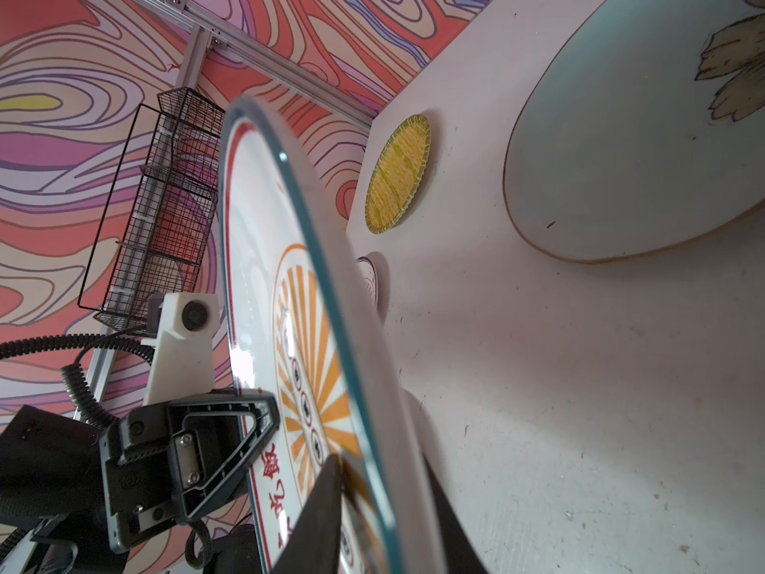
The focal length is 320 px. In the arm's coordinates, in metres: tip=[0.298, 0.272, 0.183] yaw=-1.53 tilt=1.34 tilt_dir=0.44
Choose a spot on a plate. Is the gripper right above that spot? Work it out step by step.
Plate: pixel (679, 118)
Spot straight below the gripper: (665, 506)
Error right in the picture: about 0.102 m
Error up in the picture: about 0.184 m
Picture right, in the arm's axes = (cos(yaw), sin(yaw)) = (cos(-1.53), sin(-1.53)) = (0.041, -0.999)
Picture up, in the arm's axes = (-sin(yaw), cos(yaw)) = (0.999, 0.041)
Move = error right * picture right + error up * picture up = 0.102 * (0.041, -0.999) + 0.184 * (0.999, 0.041) = (0.188, -0.094) m
New position = tip + move = (0.298, 0.272) + (0.188, -0.094) = (0.486, 0.178) m
Length of the move = sqrt(0.188^2 + (-0.094)^2) = 0.210 m
Lined up (within 0.02 m)? 0.210 >= 0.02, so no
